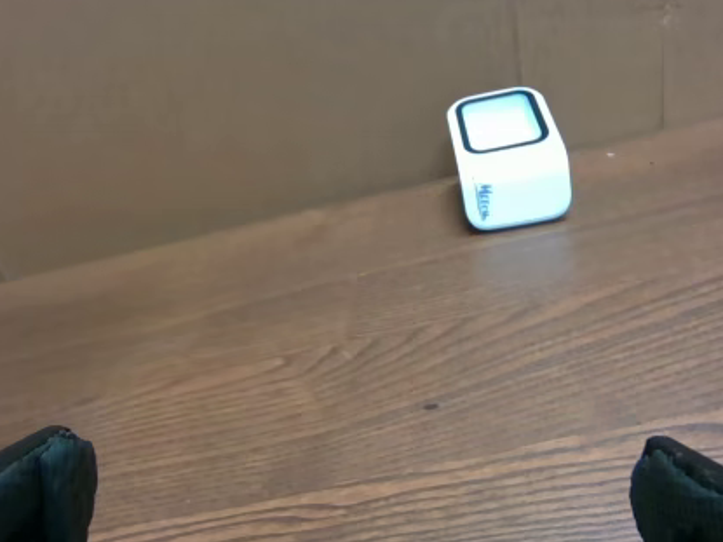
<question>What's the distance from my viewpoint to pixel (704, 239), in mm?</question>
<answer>417 millimeters.</answer>
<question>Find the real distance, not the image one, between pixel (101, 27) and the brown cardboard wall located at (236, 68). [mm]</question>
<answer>136 millimeters.</answer>
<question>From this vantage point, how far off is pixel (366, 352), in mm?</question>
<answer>395 millimeters.</answer>
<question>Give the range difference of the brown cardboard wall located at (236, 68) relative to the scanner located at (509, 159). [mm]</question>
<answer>104 millimeters.</answer>
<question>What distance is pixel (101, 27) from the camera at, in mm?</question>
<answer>553 millimeters.</answer>
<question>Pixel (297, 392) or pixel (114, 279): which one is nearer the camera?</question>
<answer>Pixel (297, 392).</answer>
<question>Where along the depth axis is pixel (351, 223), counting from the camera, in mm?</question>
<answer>576 millimeters.</answer>
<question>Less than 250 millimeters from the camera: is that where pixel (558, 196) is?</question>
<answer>Nope.</answer>
